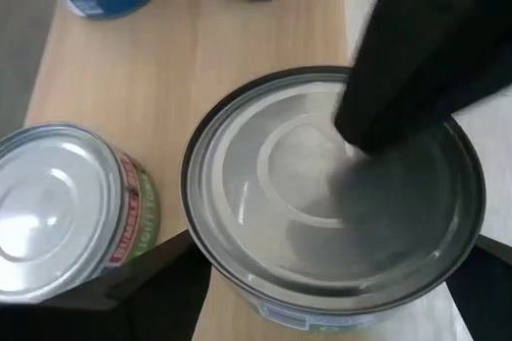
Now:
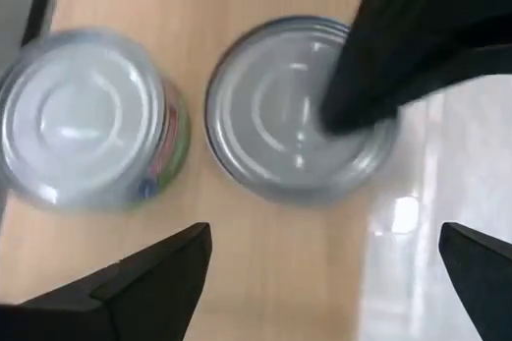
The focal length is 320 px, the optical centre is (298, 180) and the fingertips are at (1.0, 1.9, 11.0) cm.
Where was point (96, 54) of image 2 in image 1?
[52, 149]
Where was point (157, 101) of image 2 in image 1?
[114, 183]
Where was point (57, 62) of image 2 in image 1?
[9, 165]
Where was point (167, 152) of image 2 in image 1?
[130, 237]
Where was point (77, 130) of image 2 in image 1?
[32, 229]
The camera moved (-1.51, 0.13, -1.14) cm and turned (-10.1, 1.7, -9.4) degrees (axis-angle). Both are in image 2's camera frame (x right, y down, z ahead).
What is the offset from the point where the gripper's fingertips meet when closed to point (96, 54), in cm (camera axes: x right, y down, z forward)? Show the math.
Same point in image 1: (52, 149)
Lens distortion: small
Corrected for the turn = (52, 149) rotated by (10.1, -1.7, 9.4) degrees = (39, 45)
Parallax in x = 39 - 96 = -57 px
Pixels from centre = 39 - 298 = -259 px
Depth = (focal length * move right - pixels from centre * move ahead) / parallax = (320 * (-1.51) - (-259) * (-1.14)) / (-57) = (-483.2 - 295.26) / (-57) = -778.46 / (-57) = 13.7 cm
Right of the camera ~ -8.8 cm
Down from the camera ~ -5.5 cm
Offset = (right, down, depth) - fingertips = (-8.8, -5.5, 13.7) - (1.0, 1.9, 11.0) = (-9.8, -7.4, 2.7) cm
Would the fingertips close on that exact spot? no
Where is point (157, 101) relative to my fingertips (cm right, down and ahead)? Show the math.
Same point in image 1: (114, 183)
Lens distortion: small
Corrected for the turn = (114, 183) rotated by (10.1, -1.7, 9.4) degrees = (104, 93)
Parallax in x = 104 - 157 = -53 px
Pixels from centre = 104 - 298 = -194 px
Depth = (focal length * move right - pixels from centre * move ahead) / parallax = (320 * (-1.51) - (-194) * (-1.14)) / (-53) = (-483.2 - 221.16) / (-53) = -704.36 / (-53) = 13.3 cm
Right of the camera = (x - centre x) * depth / focal length = (157 - 298) * 13.3 / 320 = -5.9 cm
Down from the camera = (y - centre y) * depth / focal length = (101 - 180) * 13.3 / 320 = -3.3 cm
Offset = (right, down, depth) - fingertips = (-5.9, -3.3, 13.3) - (1.0, 1.9, 11.0) = (-6.9, -5.2, 2.3) cm
Would the fingertips close on that exact spot? no
